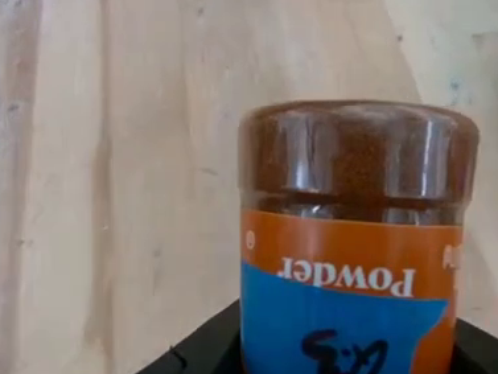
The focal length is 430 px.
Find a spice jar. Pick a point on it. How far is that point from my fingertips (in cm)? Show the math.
Where the fingertips would meet: pixel (325, 312), depth ≈ 10.9 cm
Spice jar: pixel (358, 165), depth ≈ 6.5 cm
Ahead = object depth − fingertip depth = 6.5 − 10.9 = -4.4 cm
Right of the fingertips ≈ 0.1 cm
Down from the fingertips ≈ -3.0 cm
Straight-line distance = √(ahead² + right² + down²) = √((-4.4)² + 0.1² + (-3.0)²) = 5.3 cm
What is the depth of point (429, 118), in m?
0.065
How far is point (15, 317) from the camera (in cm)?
20.9
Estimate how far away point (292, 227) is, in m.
0.069
